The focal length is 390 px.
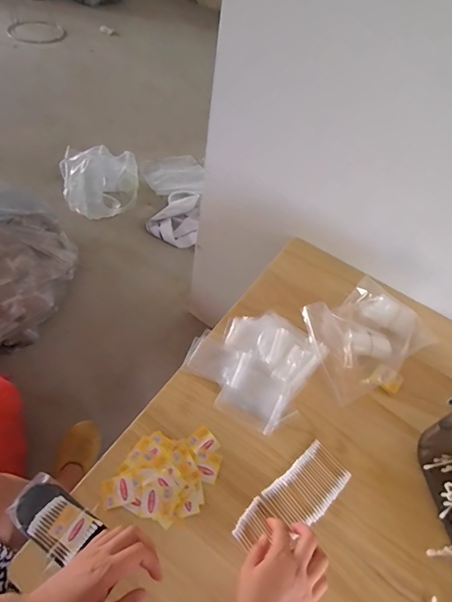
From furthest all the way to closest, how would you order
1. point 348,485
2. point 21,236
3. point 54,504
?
point 21,236
point 348,485
point 54,504

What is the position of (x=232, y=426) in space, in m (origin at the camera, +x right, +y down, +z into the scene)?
(0.010, 0.201, 0.625)

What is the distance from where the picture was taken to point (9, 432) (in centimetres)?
92.7

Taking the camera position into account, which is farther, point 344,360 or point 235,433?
point 344,360

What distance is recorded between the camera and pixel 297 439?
62.5 cm

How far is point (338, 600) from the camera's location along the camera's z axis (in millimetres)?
526

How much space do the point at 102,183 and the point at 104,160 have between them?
0.307 feet

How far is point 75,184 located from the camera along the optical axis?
1520 mm

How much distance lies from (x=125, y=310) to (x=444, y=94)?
3.526ft

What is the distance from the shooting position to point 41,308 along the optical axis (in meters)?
1.231

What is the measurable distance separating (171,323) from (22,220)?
1.972 feet

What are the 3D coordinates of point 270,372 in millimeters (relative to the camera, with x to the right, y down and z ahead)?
(76, 121, 665)

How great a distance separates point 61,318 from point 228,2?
104.6 cm

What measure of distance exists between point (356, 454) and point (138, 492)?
0.336m

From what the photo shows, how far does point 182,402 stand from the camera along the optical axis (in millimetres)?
636

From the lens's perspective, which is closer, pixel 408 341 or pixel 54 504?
pixel 54 504

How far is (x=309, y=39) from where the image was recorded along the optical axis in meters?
0.770

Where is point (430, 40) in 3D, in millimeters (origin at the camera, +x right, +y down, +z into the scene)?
(377, -479, 722)

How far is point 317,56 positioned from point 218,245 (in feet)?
1.624

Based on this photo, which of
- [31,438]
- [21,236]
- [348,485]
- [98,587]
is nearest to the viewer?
[98,587]

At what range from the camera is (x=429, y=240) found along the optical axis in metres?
0.763

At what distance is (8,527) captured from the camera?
560 mm

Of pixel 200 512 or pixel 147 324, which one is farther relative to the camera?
pixel 147 324
